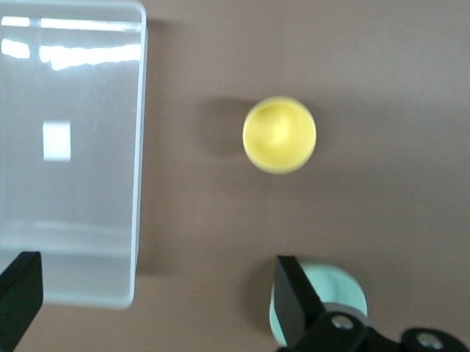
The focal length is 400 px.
[request] Is the cup at 279,135 on the left or right of the gripper as seen in the photo?
A: right
B: left
[reply] A: right
[request] The bowl at 344,292 sideways from the fingers: how far?
A: right: 218 millimeters
B: left: 218 millimeters
[reply] A: right: 218 millimeters
[request] How far is it, along the gripper's heading, from the fingertips to the bowl at 344,292?
A: 331 millimeters
B: 679 millimeters
C: 1394 millimeters
D: 161 millimeters
[reply] A: 331 millimeters
